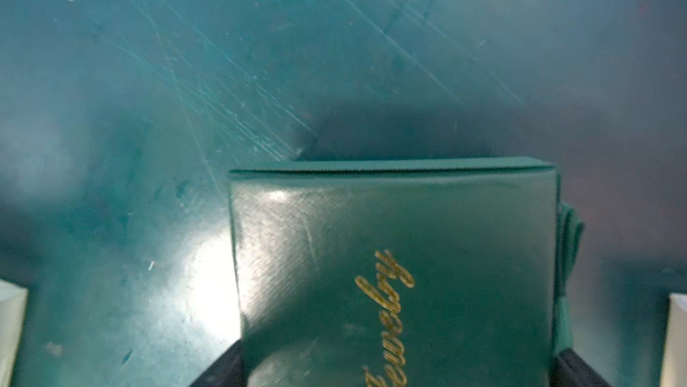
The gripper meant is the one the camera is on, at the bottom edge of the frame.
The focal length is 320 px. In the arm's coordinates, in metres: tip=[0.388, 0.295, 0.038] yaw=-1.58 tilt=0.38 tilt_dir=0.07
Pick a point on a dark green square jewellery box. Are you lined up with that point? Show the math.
Dark green square jewellery box: at (403, 265)
Where the gripper would land: (405, 368)
Offset right in the picture ≈ -0.001 m
Offset up in the picture ≈ 0.034 m
Picture right, in the arm's axes = (cos(yaw), sin(yaw)) = (cos(-1.58), sin(-1.58)) = (-0.009, -1.000)
Picture up, in the arm's axes = (-sin(yaw), cos(yaw)) = (1.000, -0.009)
Move = offset right * picture right + offset up * picture up = -0.001 * (-0.009, -1.000) + 0.034 * (1.000, -0.009) = (0.034, 0.001) m
Goal = tip + move = (0.388, 0.295) + (0.034, 0.001) = (0.422, 0.296) m
Distance to move = sqrt(0.034^2 + 0.001^2) = 0.034 m
Lined up (within 0.02 m)? 0.034 >= 0.02, so no
